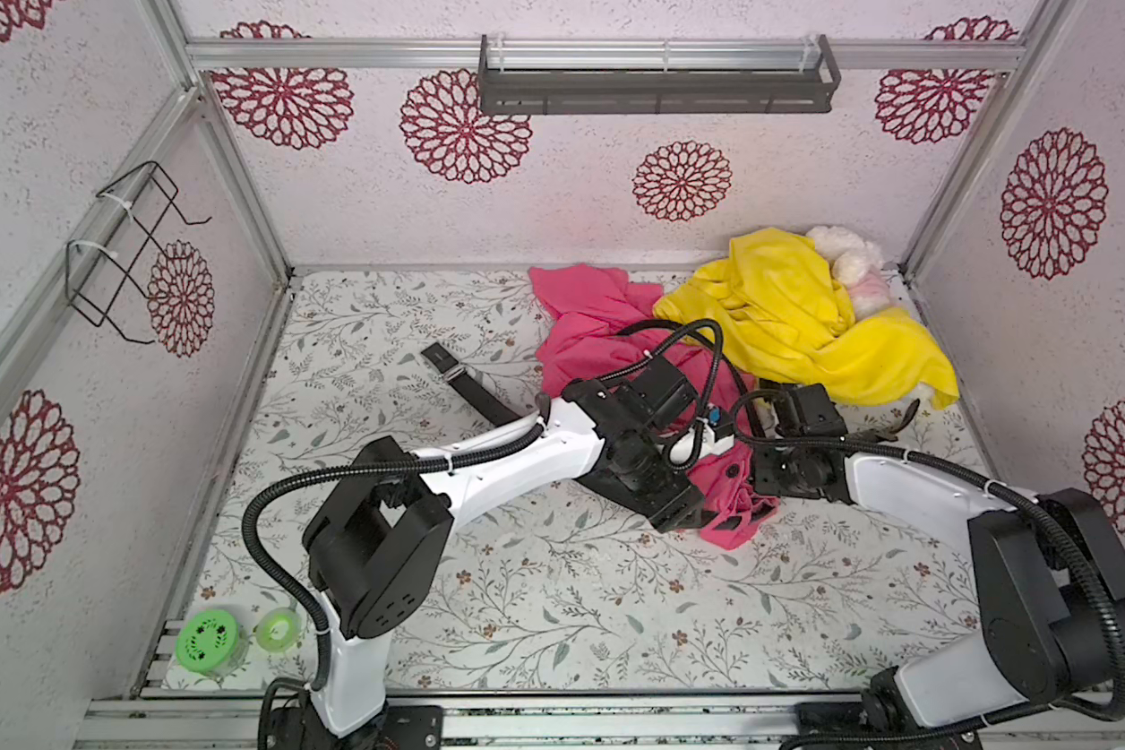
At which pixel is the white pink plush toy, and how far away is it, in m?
(872, 285), 1.069 m
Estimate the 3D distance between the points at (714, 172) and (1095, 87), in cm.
51.3
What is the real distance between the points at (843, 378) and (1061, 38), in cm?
54.4
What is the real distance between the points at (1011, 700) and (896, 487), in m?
0.17
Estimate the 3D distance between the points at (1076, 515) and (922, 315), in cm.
82.3
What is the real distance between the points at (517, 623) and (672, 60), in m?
0.79
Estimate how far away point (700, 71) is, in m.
0.95
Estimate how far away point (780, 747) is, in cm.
68.8
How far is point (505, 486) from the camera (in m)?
0.54
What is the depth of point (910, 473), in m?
0.59
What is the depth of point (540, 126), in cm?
106.0
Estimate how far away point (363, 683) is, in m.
0.60
